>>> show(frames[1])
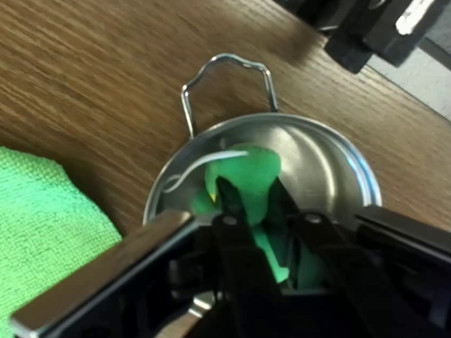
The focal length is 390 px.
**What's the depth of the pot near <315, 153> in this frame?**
approx. 7.5 inches

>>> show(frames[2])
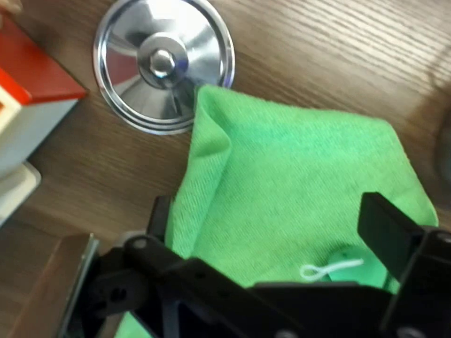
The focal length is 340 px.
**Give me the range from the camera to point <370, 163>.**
approx. 10.3 inches

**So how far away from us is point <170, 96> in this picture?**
approx. 9.7 inches

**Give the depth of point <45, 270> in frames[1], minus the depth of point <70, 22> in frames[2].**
-1.5 inches

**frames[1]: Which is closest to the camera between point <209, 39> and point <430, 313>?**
point <430, 313>

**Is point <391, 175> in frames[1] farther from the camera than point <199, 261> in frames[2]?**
yes

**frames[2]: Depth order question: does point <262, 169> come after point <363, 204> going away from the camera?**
yes

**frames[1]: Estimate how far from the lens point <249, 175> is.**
approx. 6.5 inches

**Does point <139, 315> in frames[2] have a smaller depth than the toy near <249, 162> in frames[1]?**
yes

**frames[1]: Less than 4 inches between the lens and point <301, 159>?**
no

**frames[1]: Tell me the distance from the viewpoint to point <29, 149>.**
approx. 7.0 inches

